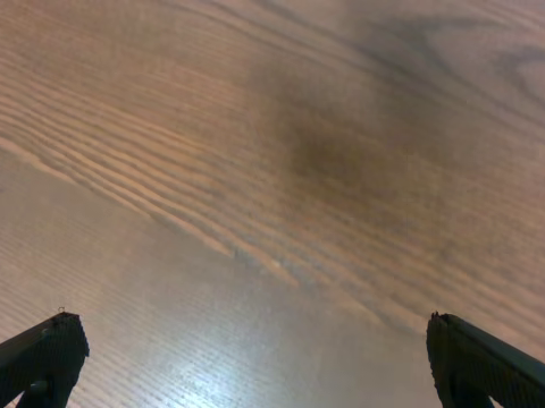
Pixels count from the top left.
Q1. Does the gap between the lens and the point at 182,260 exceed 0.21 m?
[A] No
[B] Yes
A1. [B] Yes

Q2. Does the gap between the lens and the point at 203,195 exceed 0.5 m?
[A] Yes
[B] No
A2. [B] No

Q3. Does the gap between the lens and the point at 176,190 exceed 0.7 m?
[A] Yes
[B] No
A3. [B] No

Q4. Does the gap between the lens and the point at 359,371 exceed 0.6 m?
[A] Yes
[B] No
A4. [B] No

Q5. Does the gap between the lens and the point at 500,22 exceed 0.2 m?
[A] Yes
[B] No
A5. [A] Yes

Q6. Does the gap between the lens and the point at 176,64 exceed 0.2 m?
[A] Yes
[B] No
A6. [A] Yes

